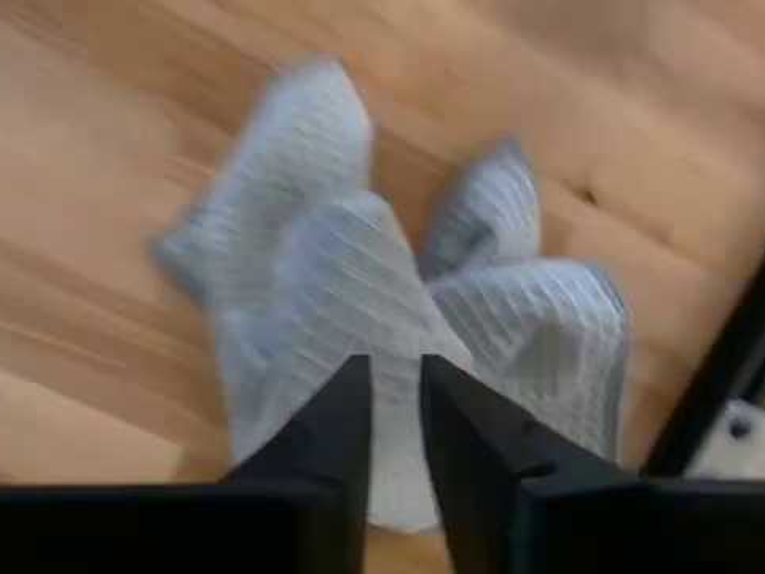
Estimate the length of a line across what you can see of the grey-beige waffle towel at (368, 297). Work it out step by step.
Real size ≈ 14.0 cm
Endpoints: (217, 357), (539, 230)
Size in pixels = √((539 − 217)² + (357 − 230)²) = 346 px
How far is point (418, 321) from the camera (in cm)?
16.4
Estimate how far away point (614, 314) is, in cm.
20.3
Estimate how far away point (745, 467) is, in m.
0.232
